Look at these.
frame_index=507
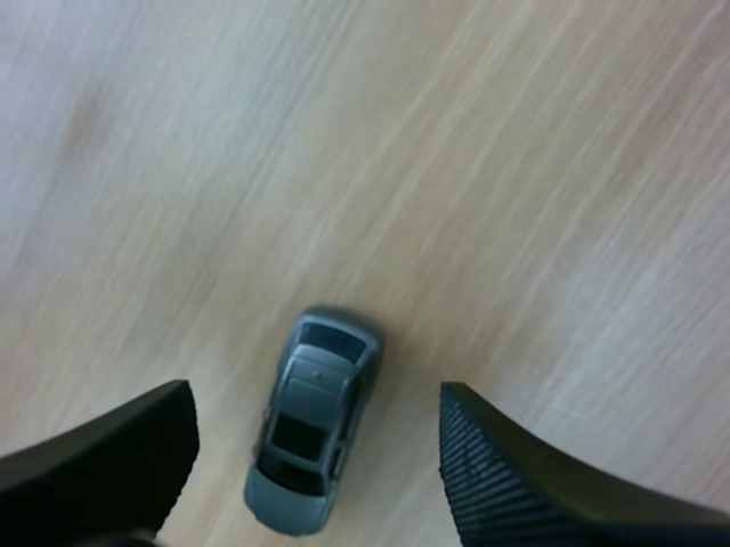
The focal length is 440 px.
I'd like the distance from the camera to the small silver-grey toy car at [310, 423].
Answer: The depth is 11.7 centimeters.
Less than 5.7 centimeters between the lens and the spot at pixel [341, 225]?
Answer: no
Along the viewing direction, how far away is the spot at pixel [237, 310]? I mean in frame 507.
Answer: I'd estimate 13.4 centimeters.
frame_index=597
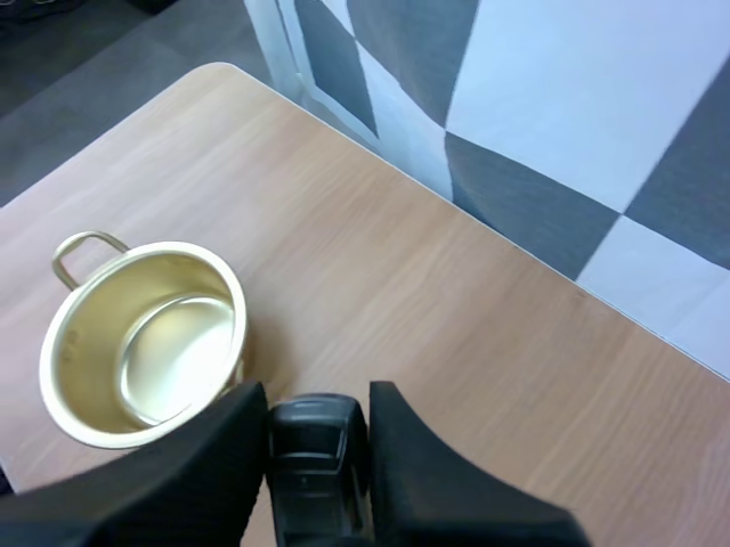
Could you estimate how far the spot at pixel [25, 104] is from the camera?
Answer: The spot at pixel [25, 104] sits about 163.3 centimeters away.
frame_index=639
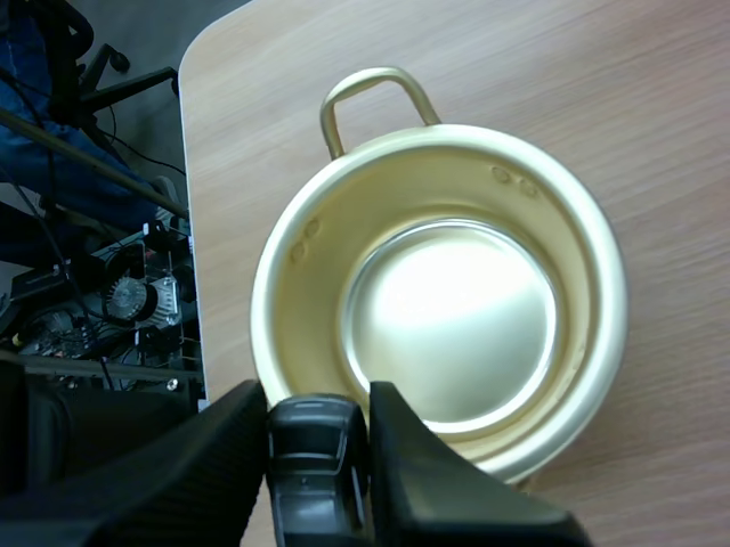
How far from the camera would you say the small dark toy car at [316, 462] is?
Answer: Around 10.3 centimeters.
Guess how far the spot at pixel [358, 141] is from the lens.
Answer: The depth is 30.8 centimeters.
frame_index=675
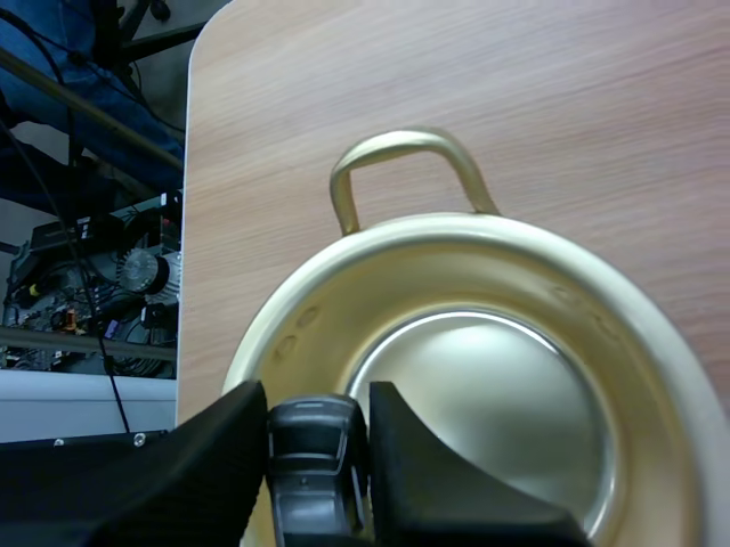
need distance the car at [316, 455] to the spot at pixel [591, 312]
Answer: About 10.0 centimeters.
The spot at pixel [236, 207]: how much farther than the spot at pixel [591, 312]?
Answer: Depth difference is 14.0 centimeters.
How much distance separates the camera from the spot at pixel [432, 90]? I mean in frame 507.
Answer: The depth is 11.6 centimeters.
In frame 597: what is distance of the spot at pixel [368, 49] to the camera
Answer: Around 44.7 centimeters.
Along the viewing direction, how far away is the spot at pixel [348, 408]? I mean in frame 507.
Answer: It's about 11.7 centimeters away.
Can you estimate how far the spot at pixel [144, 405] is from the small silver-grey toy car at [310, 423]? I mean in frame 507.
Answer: Just about 4.2 centimeters.
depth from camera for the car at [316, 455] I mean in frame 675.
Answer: The depth is 10.3 centimeters.
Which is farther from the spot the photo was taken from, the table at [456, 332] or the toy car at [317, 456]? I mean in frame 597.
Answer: The more distant is the table.
